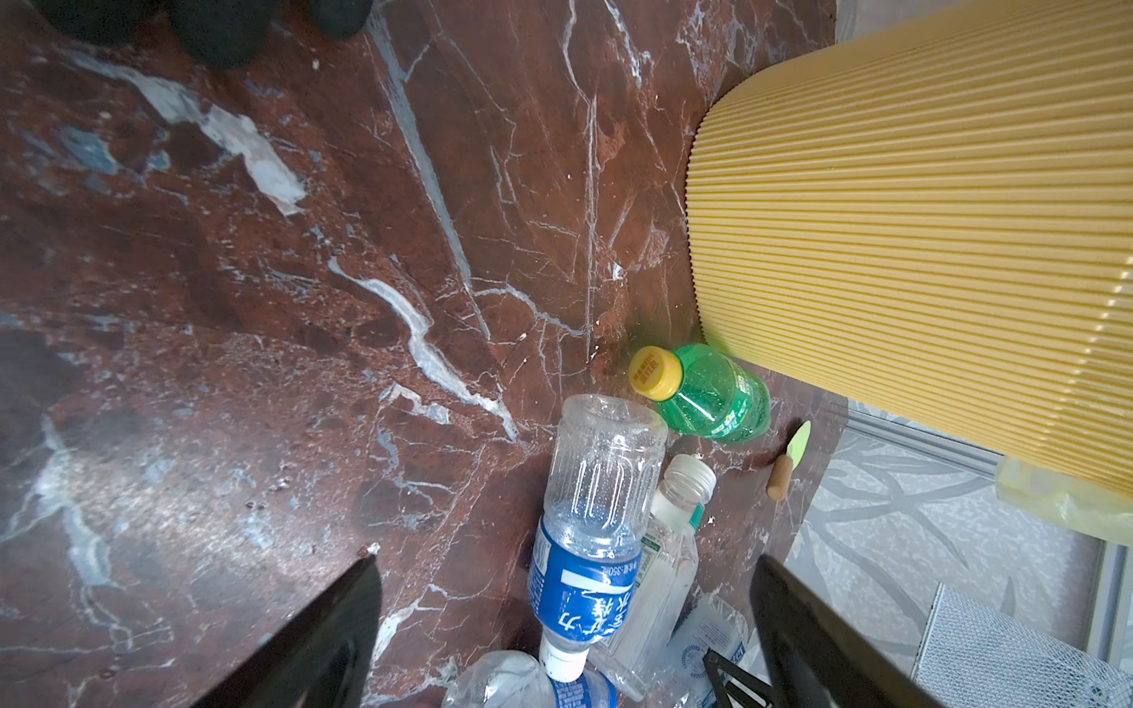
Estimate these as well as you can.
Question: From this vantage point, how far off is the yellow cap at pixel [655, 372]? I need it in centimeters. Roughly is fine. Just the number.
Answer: 24

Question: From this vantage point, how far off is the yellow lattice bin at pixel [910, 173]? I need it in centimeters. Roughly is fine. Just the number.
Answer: 19

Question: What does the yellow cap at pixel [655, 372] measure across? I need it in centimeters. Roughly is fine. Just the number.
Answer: 3

